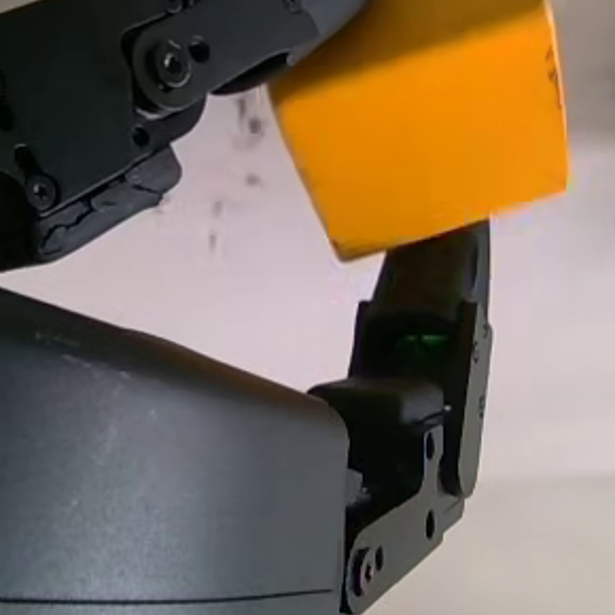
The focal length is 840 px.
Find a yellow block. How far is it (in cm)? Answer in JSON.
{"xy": [423, 121], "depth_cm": 14.1}
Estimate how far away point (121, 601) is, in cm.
6.8
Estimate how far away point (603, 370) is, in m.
0.435
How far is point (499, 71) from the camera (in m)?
0.134
